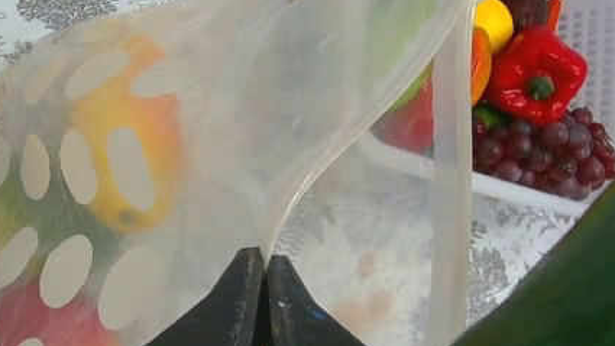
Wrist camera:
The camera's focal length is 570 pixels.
How wide do my fingers need to spread to hold the red pepper seen at <539, 73>? Maybe 6.9 centimetres.
Find the distance between the red pepper seen at <539, 73> and the camera. Maybe 45.4 centimetres.
